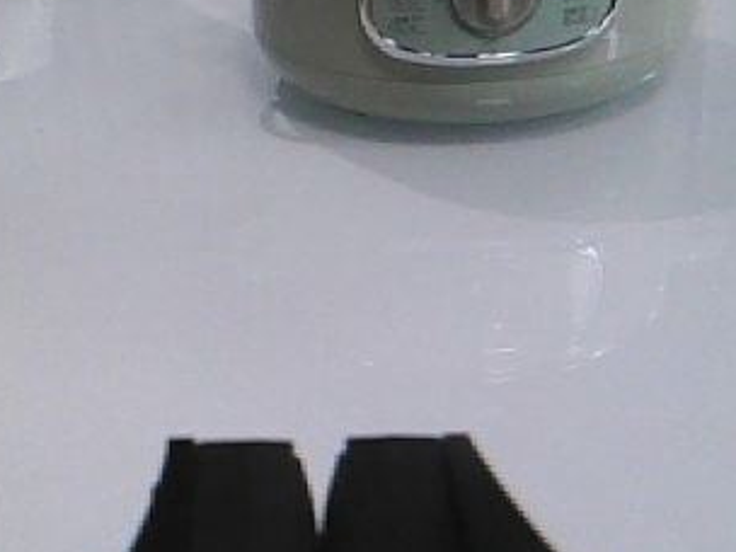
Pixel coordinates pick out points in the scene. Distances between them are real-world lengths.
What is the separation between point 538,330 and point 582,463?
3.04 inches

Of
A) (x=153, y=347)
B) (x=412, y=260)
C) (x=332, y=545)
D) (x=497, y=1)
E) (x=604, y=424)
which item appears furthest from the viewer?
(x=497, y=1)

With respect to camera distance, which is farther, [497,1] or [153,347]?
[497,1]

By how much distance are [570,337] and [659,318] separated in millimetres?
37

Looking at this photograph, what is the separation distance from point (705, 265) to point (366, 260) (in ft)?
0.453

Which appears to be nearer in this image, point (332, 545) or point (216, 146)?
point (332, 545)

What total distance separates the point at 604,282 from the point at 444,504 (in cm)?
39.1

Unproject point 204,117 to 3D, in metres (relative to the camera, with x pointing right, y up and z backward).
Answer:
(-0.090, 0.087, -0.649)

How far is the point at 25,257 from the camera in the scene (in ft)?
1.711

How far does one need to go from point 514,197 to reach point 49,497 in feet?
0.856

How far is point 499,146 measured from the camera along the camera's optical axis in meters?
0.602

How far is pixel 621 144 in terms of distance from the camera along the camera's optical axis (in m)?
0.596

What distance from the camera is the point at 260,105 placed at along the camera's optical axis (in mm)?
659

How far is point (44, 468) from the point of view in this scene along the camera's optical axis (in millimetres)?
398

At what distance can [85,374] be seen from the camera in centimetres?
44.3

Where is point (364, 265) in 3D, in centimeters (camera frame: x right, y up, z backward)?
(-0.2, 0.5, -50.5)

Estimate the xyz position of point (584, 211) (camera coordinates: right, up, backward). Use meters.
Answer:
(0.097, 0.029, -0.538)

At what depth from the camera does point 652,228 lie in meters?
0.522

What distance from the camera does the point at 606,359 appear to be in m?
0.439

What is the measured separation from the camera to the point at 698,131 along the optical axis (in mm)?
607

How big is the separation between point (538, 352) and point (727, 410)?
6.8 centimetres

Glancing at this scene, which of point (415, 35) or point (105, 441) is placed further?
point (415, 35)

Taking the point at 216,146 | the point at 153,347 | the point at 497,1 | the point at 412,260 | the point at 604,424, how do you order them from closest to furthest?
the point at 604,424 → the point at 153,347 → the point at 412,260 → the point at 497,1 → the point at 216,146
